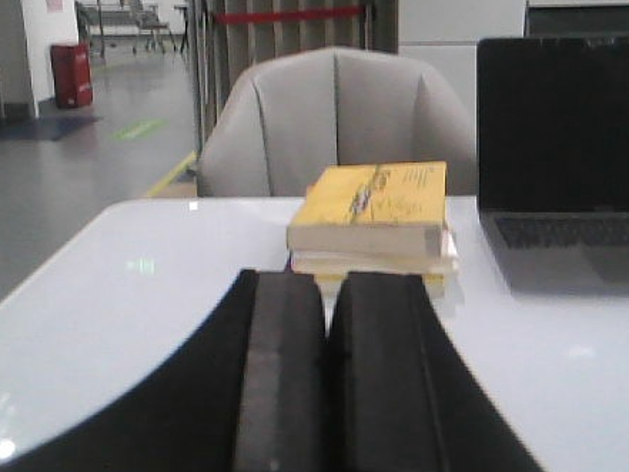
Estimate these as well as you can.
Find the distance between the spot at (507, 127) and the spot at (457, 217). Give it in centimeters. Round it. 12
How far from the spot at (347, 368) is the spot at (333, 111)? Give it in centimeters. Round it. 114
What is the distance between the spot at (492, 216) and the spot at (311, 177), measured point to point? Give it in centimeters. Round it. 44
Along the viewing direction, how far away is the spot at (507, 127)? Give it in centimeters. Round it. 81
